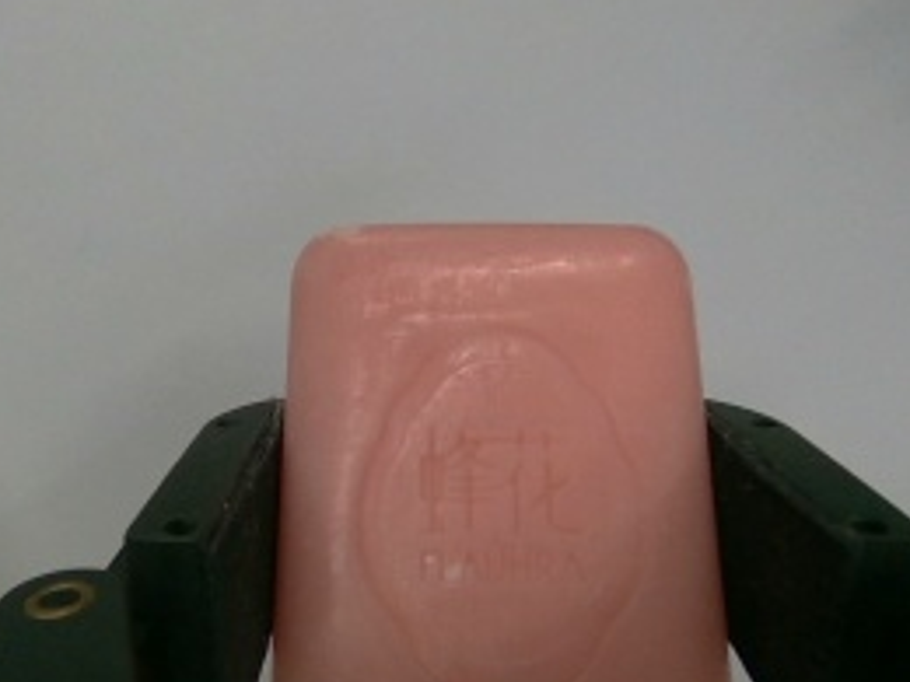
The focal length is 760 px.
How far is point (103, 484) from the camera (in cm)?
16.8
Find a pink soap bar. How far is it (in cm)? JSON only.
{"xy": [502, 680], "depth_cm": 7.0}
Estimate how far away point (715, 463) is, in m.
0.084
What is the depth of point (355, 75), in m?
0.228
